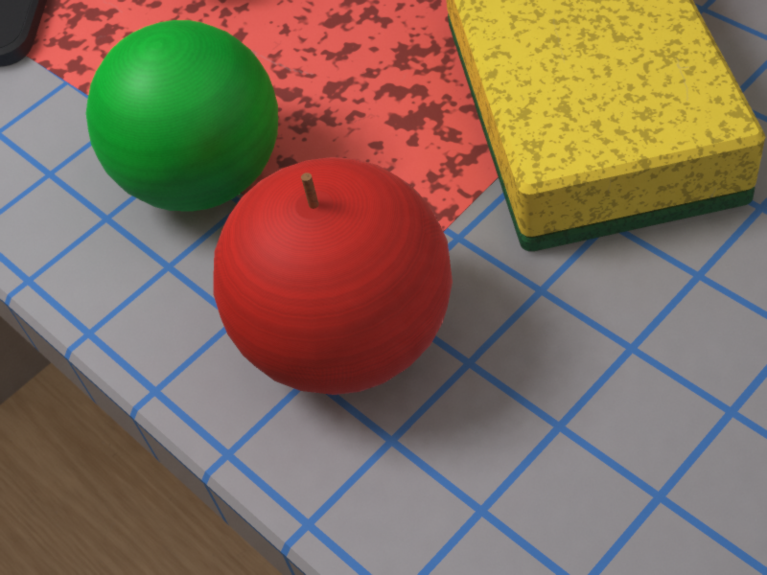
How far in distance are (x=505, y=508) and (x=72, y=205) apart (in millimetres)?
174

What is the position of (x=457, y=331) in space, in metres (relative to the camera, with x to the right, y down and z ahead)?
(0.021, 0.012, 0.320)

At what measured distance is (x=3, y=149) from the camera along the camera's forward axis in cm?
38.7

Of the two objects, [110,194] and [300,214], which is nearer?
[300,214]

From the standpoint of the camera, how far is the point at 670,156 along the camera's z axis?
31.1 centimetres

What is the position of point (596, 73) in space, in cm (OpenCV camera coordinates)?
(6.2, -6.2, 33.2)

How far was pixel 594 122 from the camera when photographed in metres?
0.321

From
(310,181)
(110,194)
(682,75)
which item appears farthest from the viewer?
(110,194)

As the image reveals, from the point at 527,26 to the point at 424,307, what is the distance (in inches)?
4.45

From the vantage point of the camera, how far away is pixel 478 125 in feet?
1.198

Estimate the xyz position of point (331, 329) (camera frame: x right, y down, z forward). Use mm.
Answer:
(-12, 10, 272)

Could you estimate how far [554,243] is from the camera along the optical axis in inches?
12.99

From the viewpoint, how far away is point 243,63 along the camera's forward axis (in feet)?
1.075

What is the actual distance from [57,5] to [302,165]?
0.187 metres

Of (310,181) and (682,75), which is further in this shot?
(682,75)

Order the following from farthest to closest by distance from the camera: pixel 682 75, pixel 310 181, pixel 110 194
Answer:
1. pixel 110 194
2. pixel 682 75
3. pixel 310 181

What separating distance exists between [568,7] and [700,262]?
0.090 m

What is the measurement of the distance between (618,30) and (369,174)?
10.5 centimetres

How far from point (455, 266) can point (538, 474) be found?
0.233 ft

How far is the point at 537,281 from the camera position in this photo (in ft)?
1.071

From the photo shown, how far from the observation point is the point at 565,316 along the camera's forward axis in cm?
31.8

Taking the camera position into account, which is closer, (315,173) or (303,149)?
(315,173)

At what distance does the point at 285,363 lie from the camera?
280 millimetres
